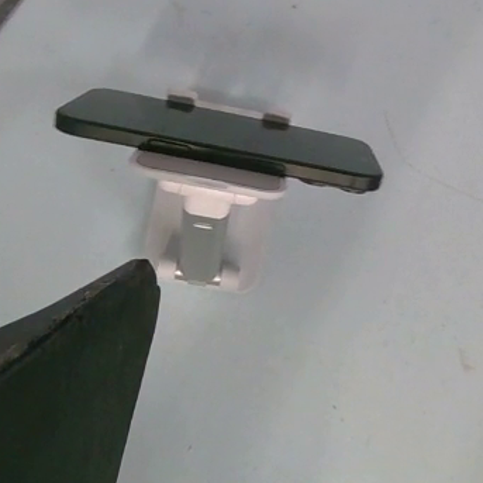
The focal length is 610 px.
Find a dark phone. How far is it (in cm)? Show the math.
Location: (131, 120)
Edge pixels: (62, 106), (381, 170)
Span in pixels = √((381 − 62)² + (170 − 106)²) = 325 px
True span ≈ 14.5 cm
Depth = focal length × true span / span in pixels = 610 × 14.5 / 325 = 27.2 cm
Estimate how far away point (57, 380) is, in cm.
9.6
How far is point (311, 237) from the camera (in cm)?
36.9
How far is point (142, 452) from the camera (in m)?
0.323
